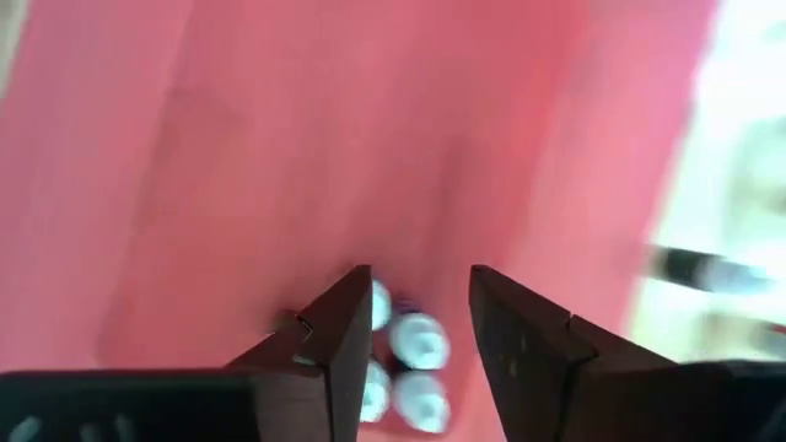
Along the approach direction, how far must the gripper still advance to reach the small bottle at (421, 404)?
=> 1.7 centimetres.
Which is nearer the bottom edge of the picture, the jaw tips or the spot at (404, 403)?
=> The spot at (404, 403).
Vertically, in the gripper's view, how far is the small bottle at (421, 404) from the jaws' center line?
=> Down by 5.8 centimetres.
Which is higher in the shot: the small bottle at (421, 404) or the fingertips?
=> The fingertips.
